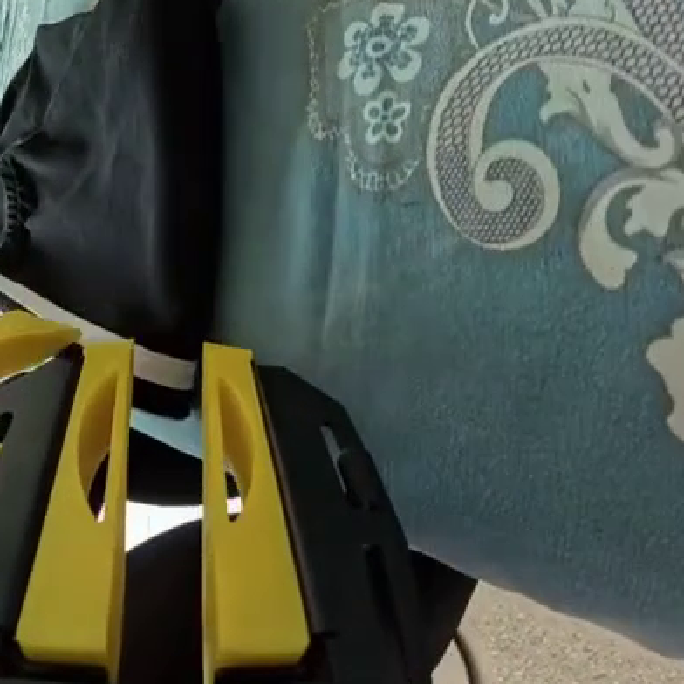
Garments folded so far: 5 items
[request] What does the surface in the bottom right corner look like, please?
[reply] It is a beige, speckled surface that looks like a floor or carpet.
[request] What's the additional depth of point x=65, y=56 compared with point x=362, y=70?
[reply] The extra depth of point x=65, y=56 over point x=362, y=70 is 15.5 cm.
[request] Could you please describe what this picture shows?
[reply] A gripper with yellow and black jaws is close to some dark fabric with a pale band, beside a large teal fabric surface decorated with pale scrolls and flowers.
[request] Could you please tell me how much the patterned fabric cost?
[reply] Sorry, the photo can't show that.
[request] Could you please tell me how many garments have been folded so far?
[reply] So far, 5 items have been folded.
